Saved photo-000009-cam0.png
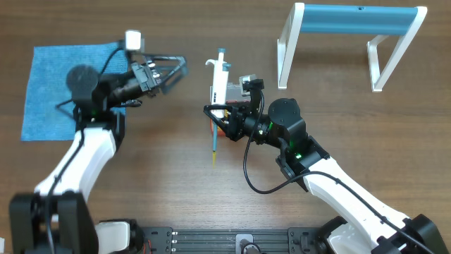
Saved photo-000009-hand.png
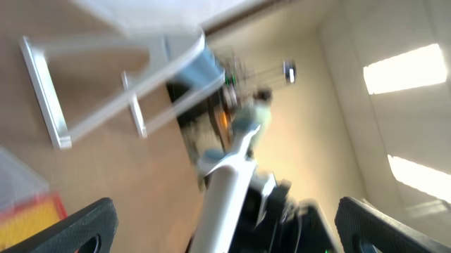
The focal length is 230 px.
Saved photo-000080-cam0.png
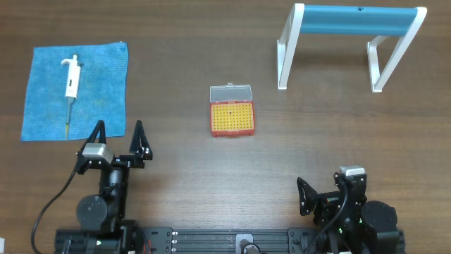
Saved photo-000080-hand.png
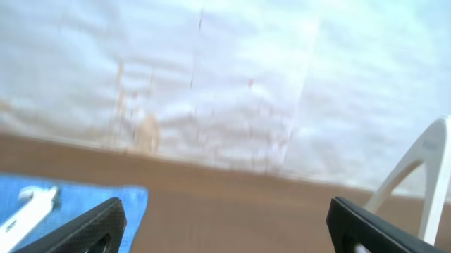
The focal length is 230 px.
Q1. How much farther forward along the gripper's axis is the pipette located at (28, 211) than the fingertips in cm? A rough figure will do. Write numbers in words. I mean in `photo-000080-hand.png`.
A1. sixteen centimetres

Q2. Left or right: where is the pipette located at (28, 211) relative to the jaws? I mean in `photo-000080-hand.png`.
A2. left

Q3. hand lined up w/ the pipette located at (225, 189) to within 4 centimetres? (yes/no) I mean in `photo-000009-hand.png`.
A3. yes

